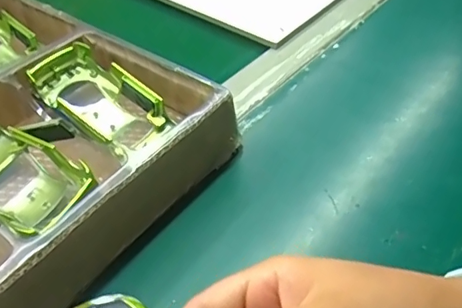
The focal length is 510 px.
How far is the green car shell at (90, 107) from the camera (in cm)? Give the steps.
Opposite edges: (43, 58), (154, 141)
True size ~ 10.5 cm
Size in pixels = sqrt((154 - 43)**2 + (141 - 58)**2) = 139 px
Depth = focal length * true size / size in pixels = 510 * 10.5 / 139 = 38.5 cm
